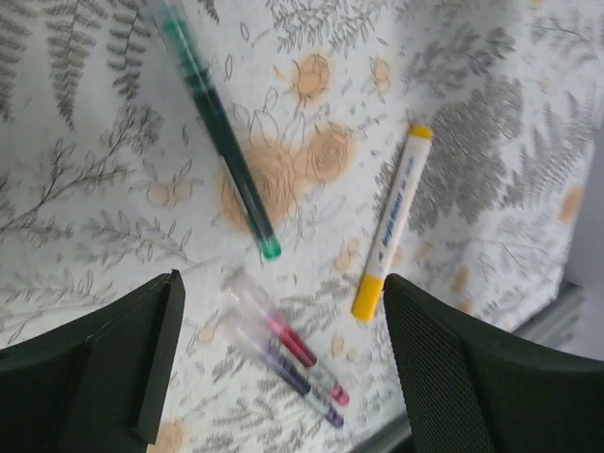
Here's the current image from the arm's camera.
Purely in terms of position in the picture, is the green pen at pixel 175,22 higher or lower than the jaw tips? In the picture, the green pen at pixel 175,22 appears higher than the jaw tips.
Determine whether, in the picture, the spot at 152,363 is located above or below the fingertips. In the picture, the spot at 152,363 is below the fingertips.
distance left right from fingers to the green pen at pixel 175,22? That's 3.8cm to the left.
